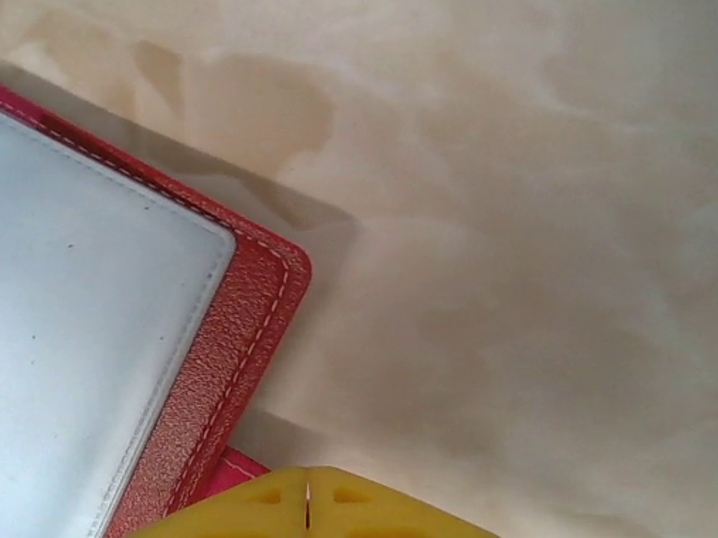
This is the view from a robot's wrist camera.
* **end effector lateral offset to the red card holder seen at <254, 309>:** 1.1 centimetres to the left.
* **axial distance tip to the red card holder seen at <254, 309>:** 2.8 centimetres.
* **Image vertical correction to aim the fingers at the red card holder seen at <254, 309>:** Up.
